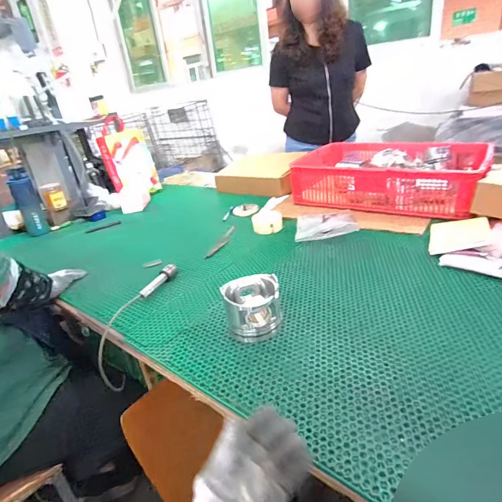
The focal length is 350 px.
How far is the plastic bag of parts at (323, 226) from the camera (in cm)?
105.2
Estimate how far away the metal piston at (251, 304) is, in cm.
71.3
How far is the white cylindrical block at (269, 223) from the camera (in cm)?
116.9
